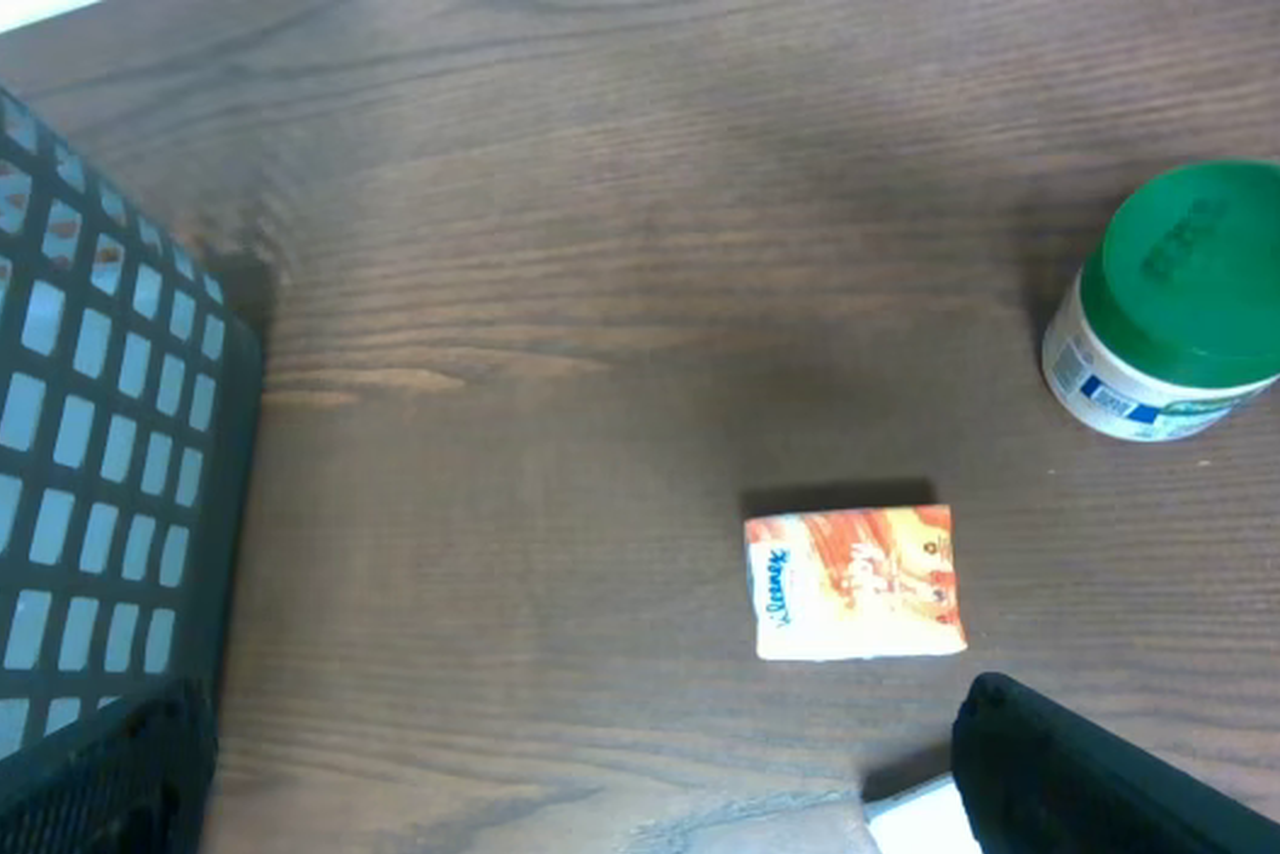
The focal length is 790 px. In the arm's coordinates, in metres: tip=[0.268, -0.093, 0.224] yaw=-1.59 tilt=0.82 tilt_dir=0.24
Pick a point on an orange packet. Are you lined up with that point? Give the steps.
Orange packet: at (849, 566)
Spot straight below the gripper: (733, 712)
Offset right in the picture ≈ 0.047 m
Offset up in the picture ≈ 0.049 m
Picture right, in the arm's axes = (cos(yaw), sin(yaw)) = (cos(-1.59), sin(-1.59)) = (-0.019, -1.000)
Picture up, in the arm's axes = (-sin(yaw), cos(yaw)) = (1.000, -0.019)
Move = offset right × picture right + offset up × picture up = 0.047 × (-0.019, -1.000) + 0.049 × (1.000, -0.019) = (0.048, -0.048) m
Target = tip + move = (0.268, -0.093) + (0.048, -0.048) = (0.316, -0.141) m
Length of the move = √(0.048² + (-0.048)²) = 0.068 m
Lined up (within 0.02 m)? 0.068 ≥ 0.02, so no
